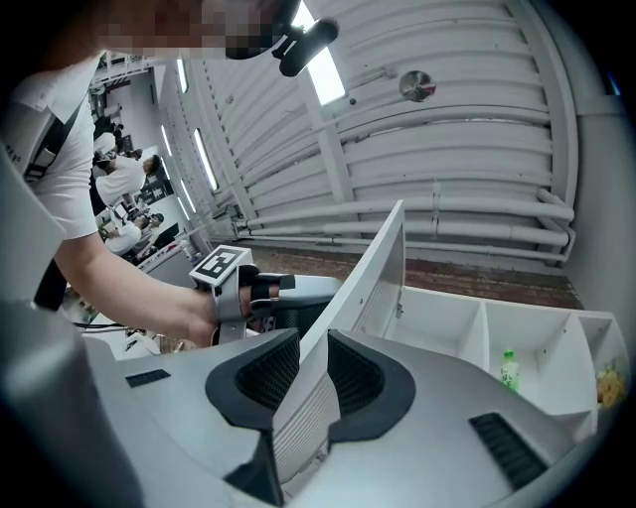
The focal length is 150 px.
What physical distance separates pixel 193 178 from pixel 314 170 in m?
4.336

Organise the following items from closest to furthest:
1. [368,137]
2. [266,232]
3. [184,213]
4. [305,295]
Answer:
1. [305,295]
2. [368,137]
3. [266,232]
4. [184,213]

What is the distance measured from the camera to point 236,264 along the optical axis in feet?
0.510

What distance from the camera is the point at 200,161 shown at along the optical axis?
273.1cm

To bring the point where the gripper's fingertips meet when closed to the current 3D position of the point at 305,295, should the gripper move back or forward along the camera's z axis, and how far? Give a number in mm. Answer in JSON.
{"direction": "forward", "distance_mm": 40}

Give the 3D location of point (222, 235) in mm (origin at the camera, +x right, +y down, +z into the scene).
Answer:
(-2340, -516, 3388)

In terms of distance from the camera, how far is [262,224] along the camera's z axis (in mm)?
2077

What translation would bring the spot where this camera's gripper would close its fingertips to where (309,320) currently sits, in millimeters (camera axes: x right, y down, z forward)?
(0, 20, 54)

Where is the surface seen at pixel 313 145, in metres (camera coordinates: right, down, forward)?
(-0.021, -1.116, 1.307)

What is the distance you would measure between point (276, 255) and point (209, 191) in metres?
3.054

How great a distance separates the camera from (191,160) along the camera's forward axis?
2.948 m

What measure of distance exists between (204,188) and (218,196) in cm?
75.5

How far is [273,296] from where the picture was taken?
14.9cm

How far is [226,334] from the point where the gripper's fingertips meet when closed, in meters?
0.080

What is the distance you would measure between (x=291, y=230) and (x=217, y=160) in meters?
2.046

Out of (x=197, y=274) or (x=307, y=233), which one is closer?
(x=197, y=274)

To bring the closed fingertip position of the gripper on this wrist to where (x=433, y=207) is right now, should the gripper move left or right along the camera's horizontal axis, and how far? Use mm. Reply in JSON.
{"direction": "right", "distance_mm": 700}

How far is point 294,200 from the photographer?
190.3 cm

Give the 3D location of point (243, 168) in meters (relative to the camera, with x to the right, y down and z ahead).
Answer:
(-1.162, -1.431, 2.096)

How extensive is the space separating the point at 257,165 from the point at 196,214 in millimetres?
4105

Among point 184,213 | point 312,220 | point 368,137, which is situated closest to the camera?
point 368,137

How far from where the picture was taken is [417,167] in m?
0.937

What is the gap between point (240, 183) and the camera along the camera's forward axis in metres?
2.300

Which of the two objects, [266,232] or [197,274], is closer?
[197,274]

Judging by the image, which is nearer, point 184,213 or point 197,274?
point 197,274

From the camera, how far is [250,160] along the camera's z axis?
191.0 centimetres

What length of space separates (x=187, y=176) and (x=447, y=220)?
6.040 meters
